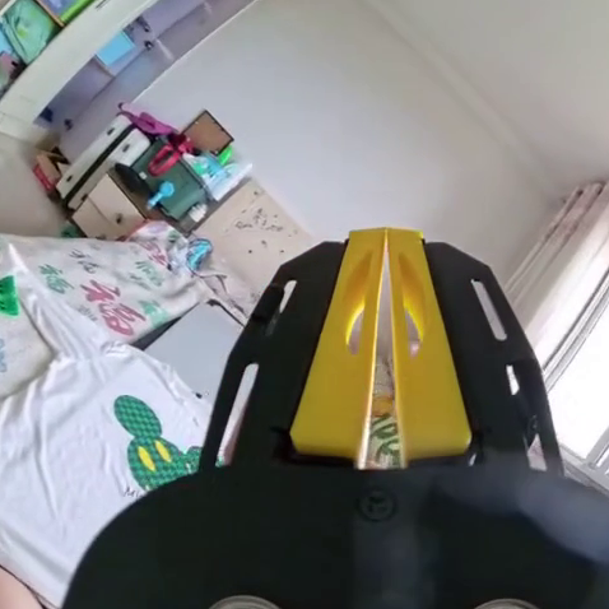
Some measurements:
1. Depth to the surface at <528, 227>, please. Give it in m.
3.27 m
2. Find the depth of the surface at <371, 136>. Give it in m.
3.11 m
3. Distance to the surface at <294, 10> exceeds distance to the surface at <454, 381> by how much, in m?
2.81 m
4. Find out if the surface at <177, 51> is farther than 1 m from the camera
yes
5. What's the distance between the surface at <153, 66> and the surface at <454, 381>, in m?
4.05 m
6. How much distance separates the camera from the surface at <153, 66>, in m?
2.97 m
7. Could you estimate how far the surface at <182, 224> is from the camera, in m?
2.93 m
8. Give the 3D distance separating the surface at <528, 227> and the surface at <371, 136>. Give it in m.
1.98 m
